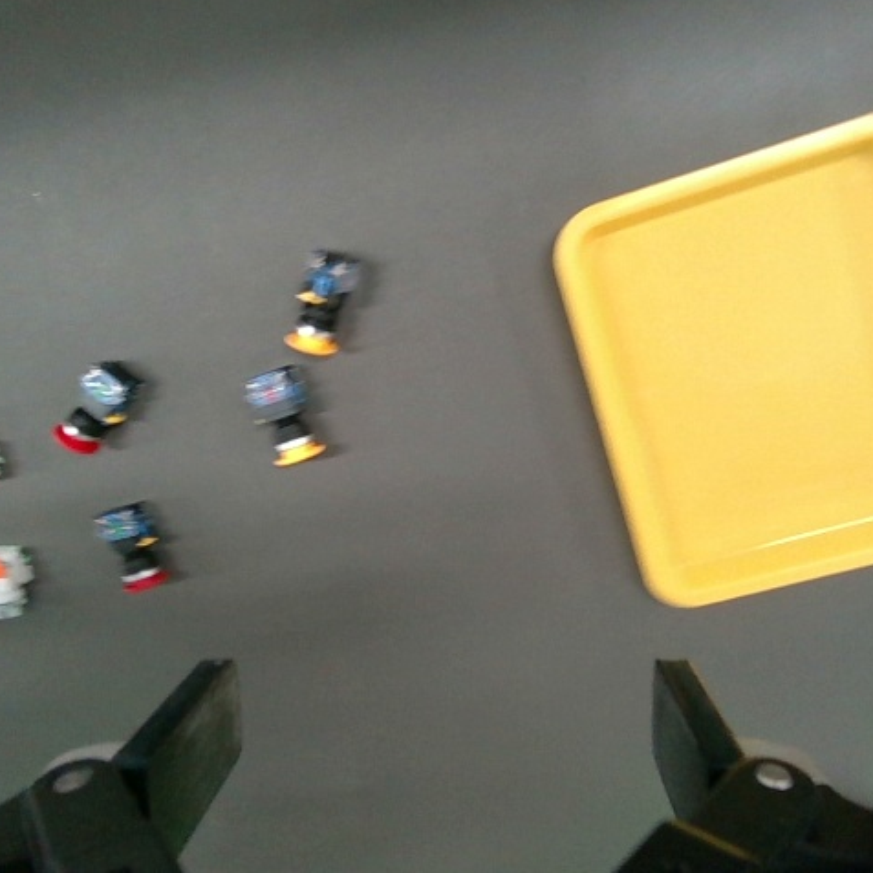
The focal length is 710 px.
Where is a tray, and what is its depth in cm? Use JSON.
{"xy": [775, 352], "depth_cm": 55.4}
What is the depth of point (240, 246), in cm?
57.2
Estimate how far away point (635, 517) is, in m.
0.573
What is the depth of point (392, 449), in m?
0.605
